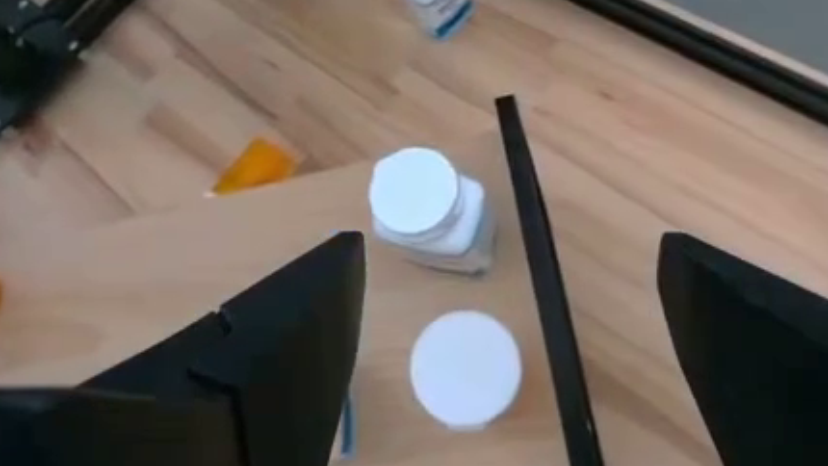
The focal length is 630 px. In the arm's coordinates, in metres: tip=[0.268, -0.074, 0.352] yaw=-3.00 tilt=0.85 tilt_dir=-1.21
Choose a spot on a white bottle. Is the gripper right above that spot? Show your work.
White bottle: pixel (428, 201)
Where the gripper would land: (604, 403)
Gap right in the picture ≈ -0.057 m
Gap up in the picture ≈ 0.066 m
Picture right, in the arm's axes = (cos(yaw), sin(yaw)) = (cos(-3.00), sin(-3.00)) = (-0.990, -0.141)
Picture up, in the arm's axes = (-sin(yaw), cos(yaw)) = (0.141, -0.990)
Move = gap right · picture right + gap up · picture up = -0.057 · (-0.990, -0.141) + 0.066 · (0.141, -0.990) = (0.066, -0.057) m
Goal = tip + move = (0.268, -0.074) + (0.066, -0.057) = (0.334, -0.131) m
Distance to move = √(0.066² + (-0.057)²) = 0.087 m
Lined up (within 0.02 m)? 0.087 ≥ 0.02, so no
